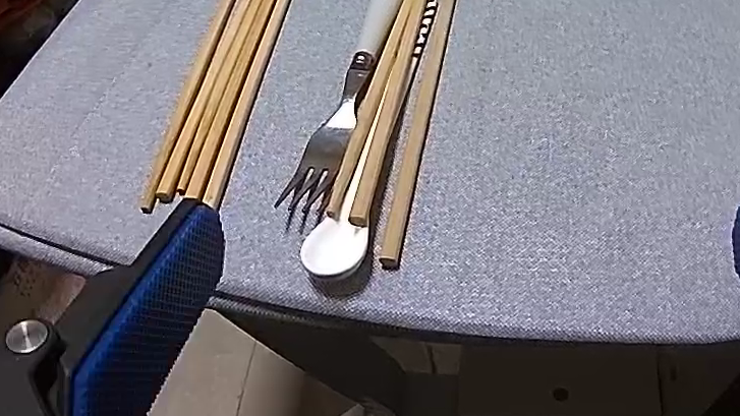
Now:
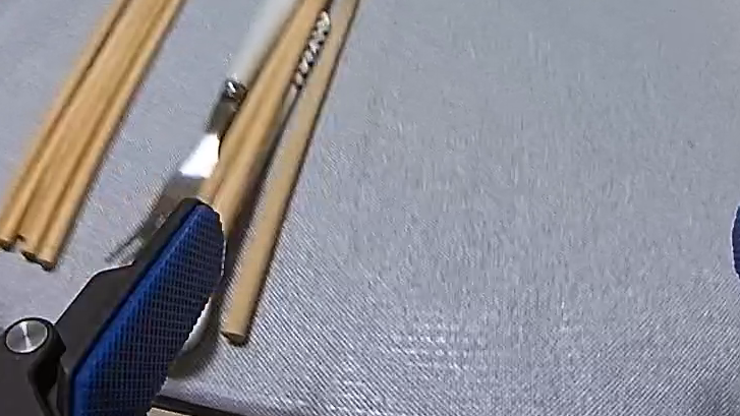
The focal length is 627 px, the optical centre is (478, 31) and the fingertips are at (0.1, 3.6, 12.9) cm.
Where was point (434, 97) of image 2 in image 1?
[532, 67]
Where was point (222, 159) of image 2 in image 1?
[360, 120]
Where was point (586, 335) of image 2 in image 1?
[665, 258]
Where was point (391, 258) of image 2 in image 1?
[511, 197]
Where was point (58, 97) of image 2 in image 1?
[193, 68]
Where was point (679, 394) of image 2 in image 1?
[735, 306]
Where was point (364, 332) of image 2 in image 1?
[494, 255]
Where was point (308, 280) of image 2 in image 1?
[444, 215]
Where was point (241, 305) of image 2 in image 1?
[391, 237]
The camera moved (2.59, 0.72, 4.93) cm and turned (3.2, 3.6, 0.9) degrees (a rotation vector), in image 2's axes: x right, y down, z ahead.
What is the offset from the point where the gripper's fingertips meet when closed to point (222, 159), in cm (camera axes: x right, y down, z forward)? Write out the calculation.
In image 1: (360, 120)
Lens distortion: too large to triangulate
Estimated depth ~ 20.5 cm
Right of the camera ~ -9.0 cm
Down from the camera ~ 4.5 cm
From the fingertips = (right, down, depth) - fingertips = (-9.0, 4.5, 20.5) - (0.1, 3.6, 12.9) = (-9.1, 0.9, 7.6) cm
Between the fingers? no
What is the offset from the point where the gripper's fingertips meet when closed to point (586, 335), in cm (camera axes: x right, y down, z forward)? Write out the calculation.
In image 1: (665, 258)
Lens distortion: too large to triangulate
Estimated depth ~ 16.3 cm
Right of the camera ~ 3.1 cm
Down from the camera ~ 8.7 cm
From the fingertips = (right, down, depth) - fingertips = (3.1, 8.7, 16.3) - (0.1, 3.6, 12.9) = (3.0, 5.1, 3.4) cm
Between the fingers? no
